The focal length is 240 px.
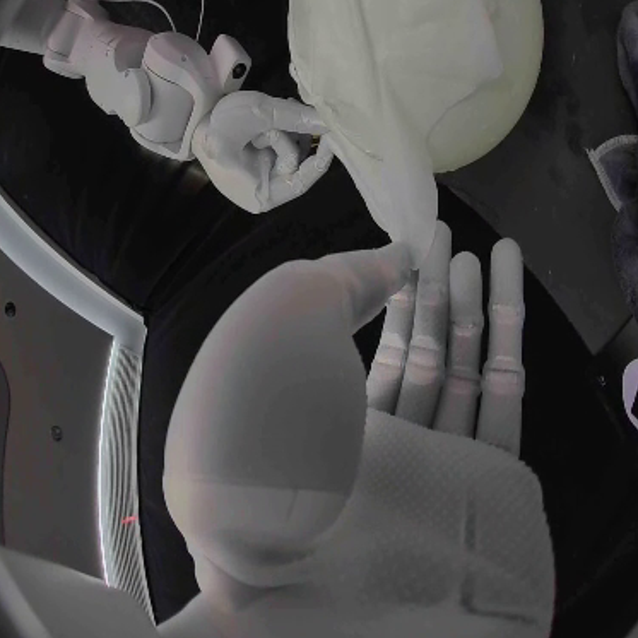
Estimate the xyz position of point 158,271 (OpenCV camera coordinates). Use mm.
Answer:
(-993, -221, 1234)

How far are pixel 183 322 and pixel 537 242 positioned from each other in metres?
1.380

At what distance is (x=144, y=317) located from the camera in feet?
4.438

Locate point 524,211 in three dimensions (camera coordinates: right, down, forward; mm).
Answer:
(204, -85, 163)

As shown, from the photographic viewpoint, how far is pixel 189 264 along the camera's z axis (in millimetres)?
1272

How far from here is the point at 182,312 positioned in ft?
3.913

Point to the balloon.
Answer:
(495, 64)

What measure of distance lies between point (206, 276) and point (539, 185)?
4.314 ft

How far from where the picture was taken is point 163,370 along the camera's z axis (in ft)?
3.738

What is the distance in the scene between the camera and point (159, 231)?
1.106m

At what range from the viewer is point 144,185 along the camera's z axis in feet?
3.030

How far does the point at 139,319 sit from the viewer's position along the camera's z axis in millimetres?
1306

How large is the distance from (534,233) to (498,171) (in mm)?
64

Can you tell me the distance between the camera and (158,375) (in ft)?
3.791

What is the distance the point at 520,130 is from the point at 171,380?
1.389 meters
